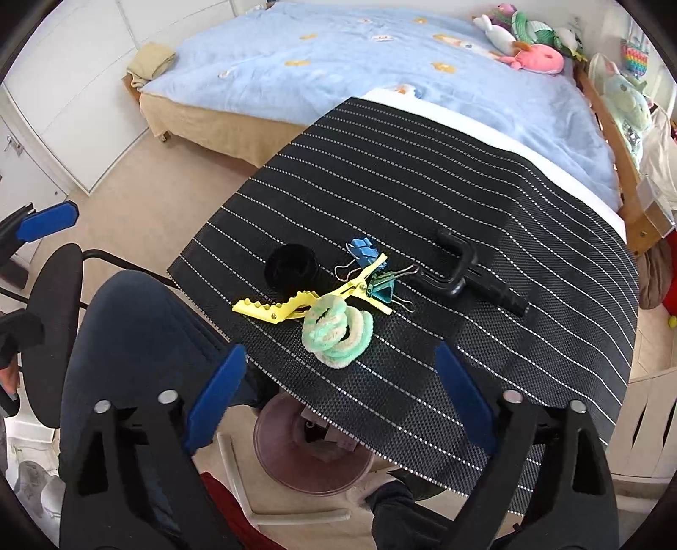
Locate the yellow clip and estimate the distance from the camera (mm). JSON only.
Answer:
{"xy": [296, 303], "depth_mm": 158}

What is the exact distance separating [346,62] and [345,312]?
2.046 feet

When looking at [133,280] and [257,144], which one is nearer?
[133,280]

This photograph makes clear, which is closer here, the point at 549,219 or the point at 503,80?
the point at 549,219

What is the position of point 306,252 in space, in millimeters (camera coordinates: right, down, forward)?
(-21, -14, 170)

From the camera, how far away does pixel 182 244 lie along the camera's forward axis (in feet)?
2.74

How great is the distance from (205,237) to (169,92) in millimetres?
945

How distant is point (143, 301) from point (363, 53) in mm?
742

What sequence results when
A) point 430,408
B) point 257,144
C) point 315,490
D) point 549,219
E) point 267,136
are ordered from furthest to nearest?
point 257,144 > point 267,136 > point 315,490 > point 549,219 > point 430,408

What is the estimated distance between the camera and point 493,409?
2.48 inches

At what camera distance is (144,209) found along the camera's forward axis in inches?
37.36

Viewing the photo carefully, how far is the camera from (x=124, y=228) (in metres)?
0.93

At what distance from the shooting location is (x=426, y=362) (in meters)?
0.15

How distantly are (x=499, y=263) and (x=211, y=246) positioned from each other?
0.23m

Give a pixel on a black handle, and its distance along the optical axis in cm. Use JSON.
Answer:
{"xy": [470, 275], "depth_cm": 15.3}

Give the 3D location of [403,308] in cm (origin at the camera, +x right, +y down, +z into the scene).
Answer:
(4.2, 2.2, 16.4)

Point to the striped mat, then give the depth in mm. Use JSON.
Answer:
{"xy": [444, 178], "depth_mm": 207}

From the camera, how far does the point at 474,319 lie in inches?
6.04

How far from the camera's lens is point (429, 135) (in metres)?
0.23

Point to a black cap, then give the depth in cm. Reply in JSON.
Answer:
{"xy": [290, 267], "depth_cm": 16.8}

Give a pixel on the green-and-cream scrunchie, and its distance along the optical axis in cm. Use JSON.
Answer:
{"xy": [337, 332], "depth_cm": 13.2}

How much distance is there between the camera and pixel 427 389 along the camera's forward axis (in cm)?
14.1
